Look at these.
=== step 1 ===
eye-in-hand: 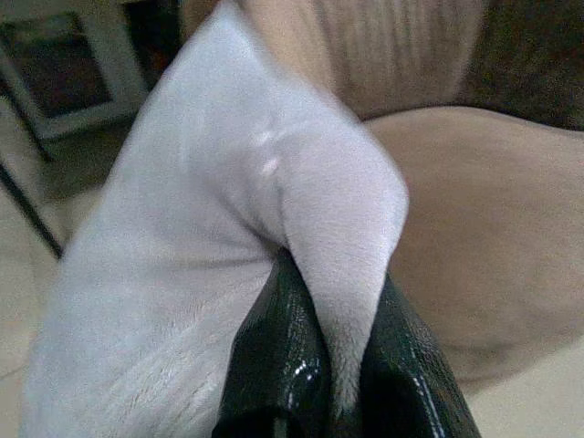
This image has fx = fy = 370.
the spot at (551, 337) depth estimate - 449 millimetres
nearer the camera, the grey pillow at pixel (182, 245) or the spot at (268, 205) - the spot at (268, 205)
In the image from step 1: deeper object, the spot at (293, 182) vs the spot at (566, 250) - the spot at (566, 250)
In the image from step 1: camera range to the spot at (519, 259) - 472 millimetres
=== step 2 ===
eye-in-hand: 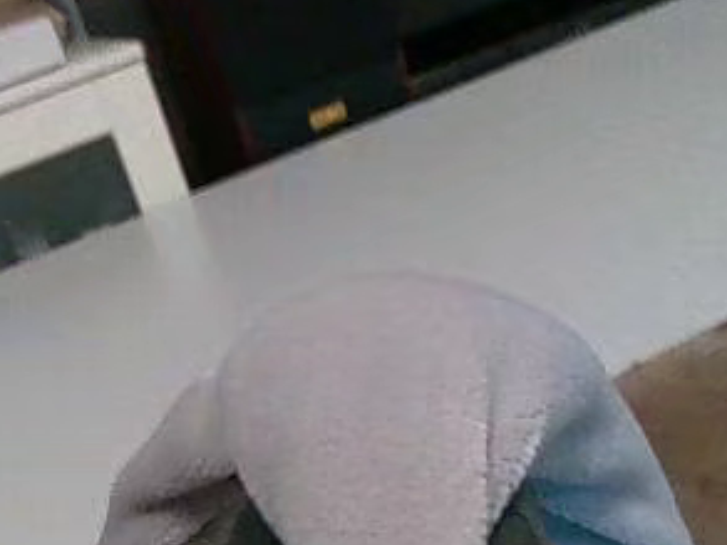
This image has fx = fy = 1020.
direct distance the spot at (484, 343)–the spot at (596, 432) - 20 millimetres
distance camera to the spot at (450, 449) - 75 millimetres
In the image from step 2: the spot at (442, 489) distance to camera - 71 millimetres
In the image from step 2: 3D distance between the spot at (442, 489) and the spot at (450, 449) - 4 millimetres
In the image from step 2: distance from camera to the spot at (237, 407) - 86 millimetres
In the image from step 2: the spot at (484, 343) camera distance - 90 millimetres
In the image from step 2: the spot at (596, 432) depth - 102 millimetres
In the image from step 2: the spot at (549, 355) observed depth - 95 millimetres
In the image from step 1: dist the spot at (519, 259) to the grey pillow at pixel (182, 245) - 480 millimetres
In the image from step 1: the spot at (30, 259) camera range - 998 millimetres
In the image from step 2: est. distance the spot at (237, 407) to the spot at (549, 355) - 29 millimetres
